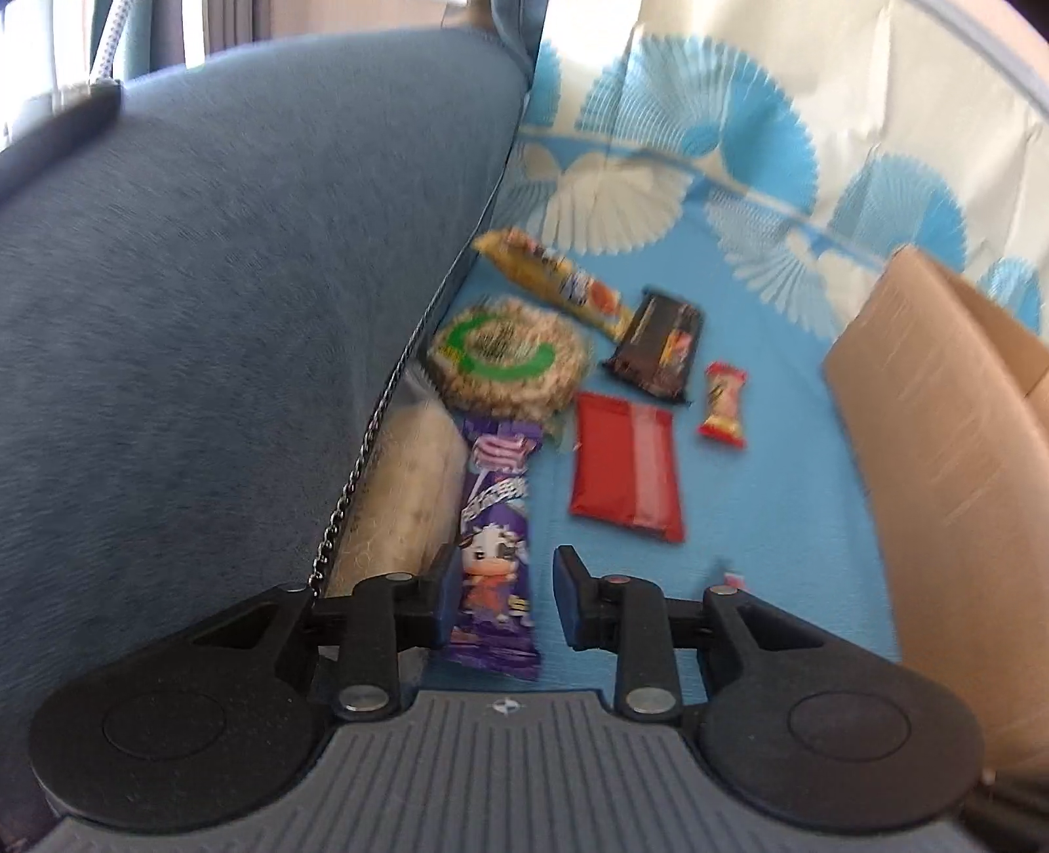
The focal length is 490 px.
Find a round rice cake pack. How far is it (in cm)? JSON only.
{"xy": [511, 359], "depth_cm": 24.8}
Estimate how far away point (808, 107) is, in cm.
36.1
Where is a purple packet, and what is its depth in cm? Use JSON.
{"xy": [493, 626], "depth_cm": 15.6}
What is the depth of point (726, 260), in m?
0.40
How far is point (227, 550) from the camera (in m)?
0.09
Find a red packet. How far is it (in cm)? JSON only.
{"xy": [624, 451], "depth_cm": 23.7}
